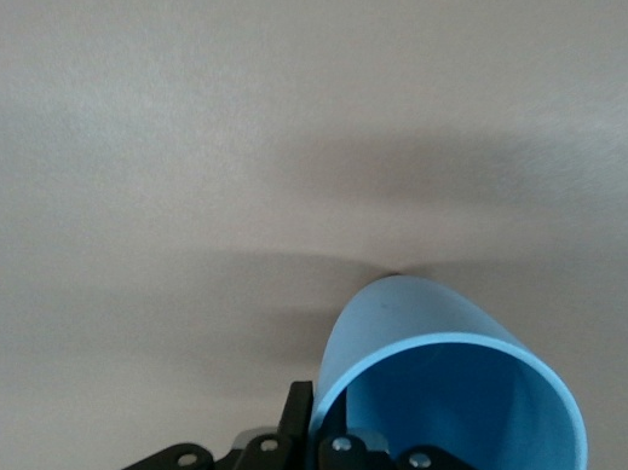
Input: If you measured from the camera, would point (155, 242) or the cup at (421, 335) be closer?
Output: The cup at (421, 335)
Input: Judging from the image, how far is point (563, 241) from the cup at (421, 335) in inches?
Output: 5.6 inches
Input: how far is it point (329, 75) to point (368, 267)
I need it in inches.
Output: 3.5 inches
